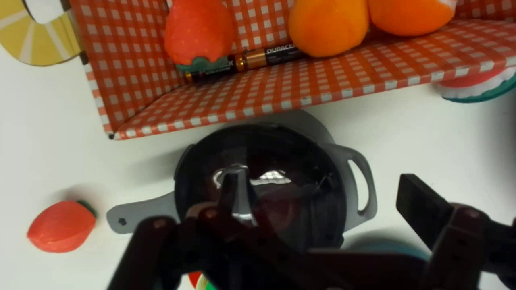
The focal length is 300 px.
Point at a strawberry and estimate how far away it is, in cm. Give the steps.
Position in the image: (199, 32)
Edge pixels: (164, 37), (234, 37)
Apparent size = 234 − 164 = 70 px
Actual size ≈ 4.8 cm
Distance = focal length × actual size / apparent size = 300 × 4.8 / 70 = 20.6 cm
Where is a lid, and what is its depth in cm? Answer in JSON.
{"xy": [290, 161], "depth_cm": 17.0}
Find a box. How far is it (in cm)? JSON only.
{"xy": [262, 93], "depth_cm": 17.6}
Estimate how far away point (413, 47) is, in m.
0.181
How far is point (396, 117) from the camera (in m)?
0.247
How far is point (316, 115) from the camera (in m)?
0.255
